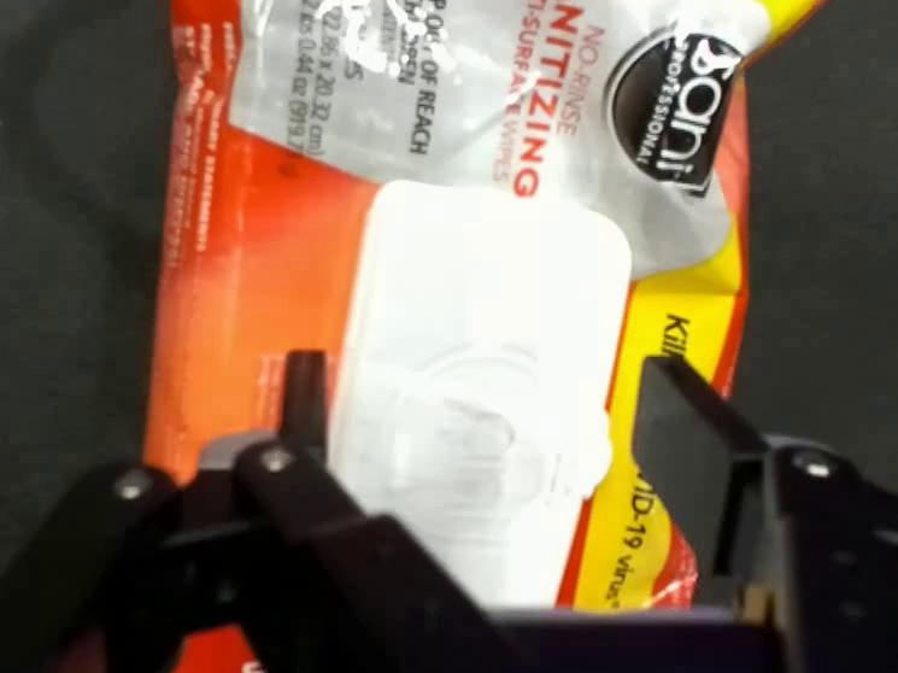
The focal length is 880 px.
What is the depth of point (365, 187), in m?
0.184
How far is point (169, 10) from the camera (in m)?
0.210
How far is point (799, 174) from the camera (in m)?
0.256
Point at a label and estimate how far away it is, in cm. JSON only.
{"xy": [502, 53], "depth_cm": 18.0}
